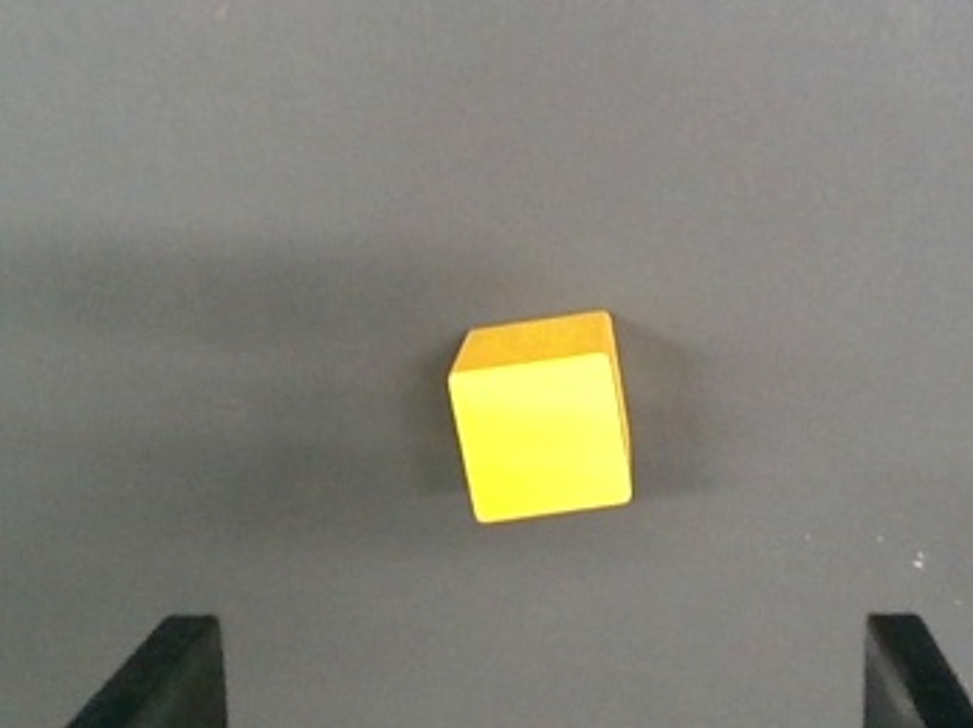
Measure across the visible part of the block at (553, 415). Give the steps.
Physical size ≈ 5.2 cm
Opposite edges: (456, 429), (626, 406)
Size in the image = √((626 - 456)² + (429 - 406)²) = 172 px
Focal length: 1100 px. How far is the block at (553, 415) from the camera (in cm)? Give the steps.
Depth = focal length × physical size / size in the image = 1100 × 5.2 / 172 = 33.3 cm
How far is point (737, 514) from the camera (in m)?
0.394
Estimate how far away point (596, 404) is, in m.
0.332
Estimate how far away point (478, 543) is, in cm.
39.6
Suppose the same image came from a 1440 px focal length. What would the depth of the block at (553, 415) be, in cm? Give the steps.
Depth = focal length × physical size / size in the image = 1440 × 5.2 / 172 = 43.5 cm
